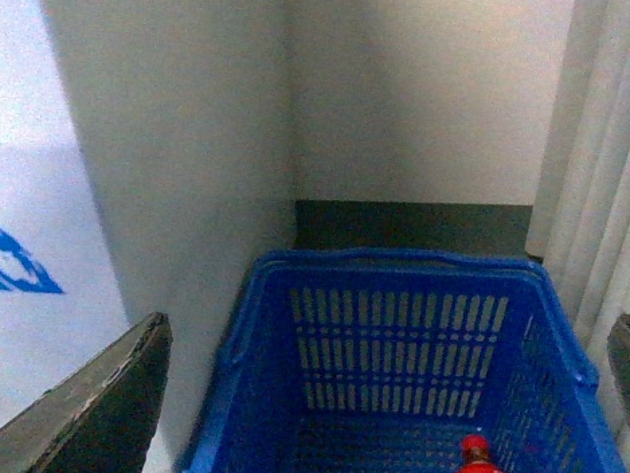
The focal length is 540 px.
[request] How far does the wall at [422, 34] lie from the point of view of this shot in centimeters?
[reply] 70.1 cm
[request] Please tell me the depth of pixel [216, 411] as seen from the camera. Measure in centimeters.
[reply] 42.2 cm
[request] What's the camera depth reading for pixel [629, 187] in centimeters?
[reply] 56.8 cm
